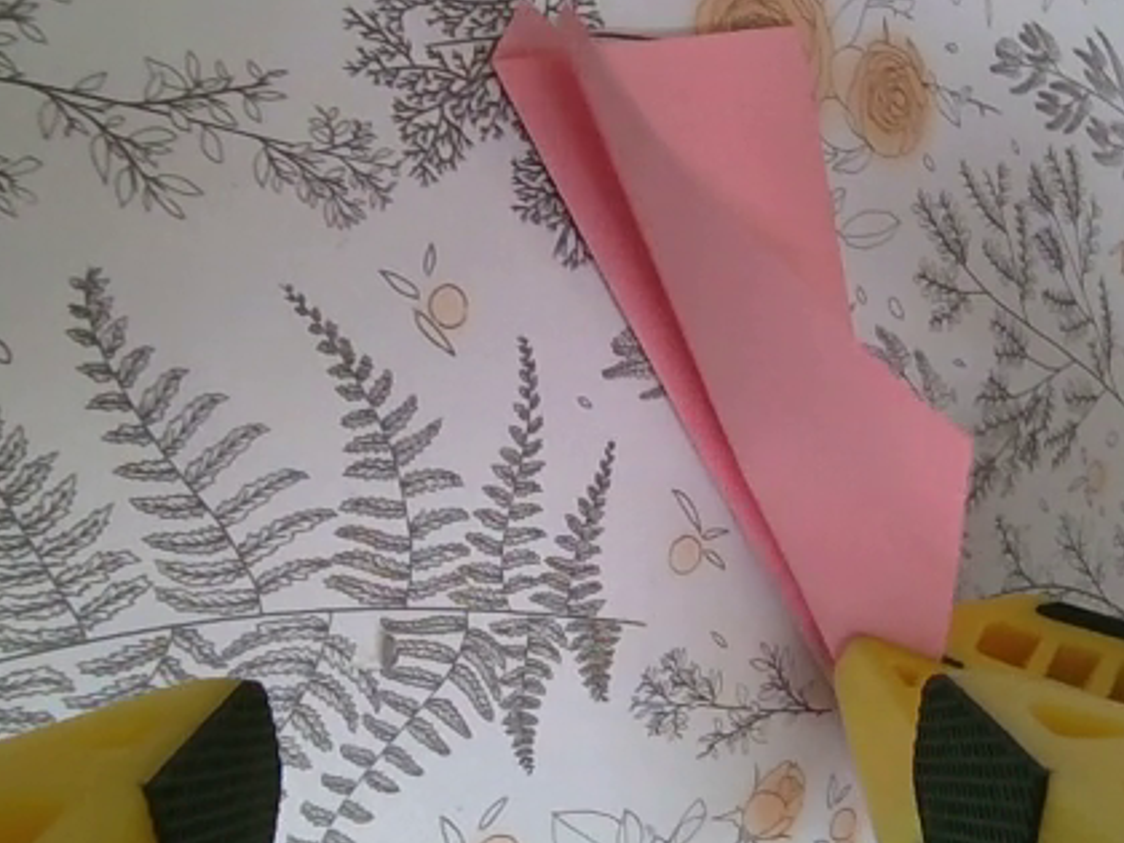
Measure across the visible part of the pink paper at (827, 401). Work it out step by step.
True span ≈ 12.9 cm
Opposite edges: (640, 41), (946, 630)
Apparent span = √((946 - 640)² + (630 - 41)²) = 664 px
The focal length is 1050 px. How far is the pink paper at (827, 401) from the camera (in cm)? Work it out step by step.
Distance from the camera = focal length × true span / apparent span = 1050 × 12.9 / 664 = 20.4 cm
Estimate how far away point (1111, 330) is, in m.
0.307
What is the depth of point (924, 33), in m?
0.248
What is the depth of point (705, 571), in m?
0.214
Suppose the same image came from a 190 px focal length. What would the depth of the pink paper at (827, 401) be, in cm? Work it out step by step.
Distance from the camera = focal length × true span / apparent span = 190 × 12.9 / 664 = 3.7 cm
